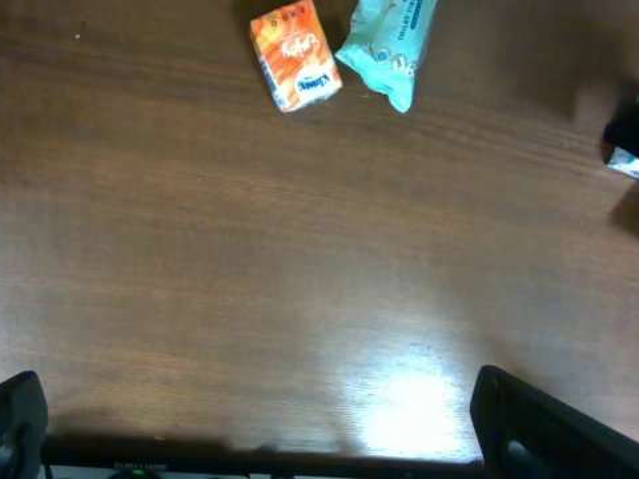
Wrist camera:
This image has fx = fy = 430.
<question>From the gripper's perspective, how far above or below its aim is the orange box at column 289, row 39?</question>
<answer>up 2.6 inches</answer>
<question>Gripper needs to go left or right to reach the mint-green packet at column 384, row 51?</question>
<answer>right</answer>
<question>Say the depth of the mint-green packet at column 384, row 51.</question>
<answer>13.3 inches</answer>
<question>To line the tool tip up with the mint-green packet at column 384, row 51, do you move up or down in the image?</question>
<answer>up</answer>
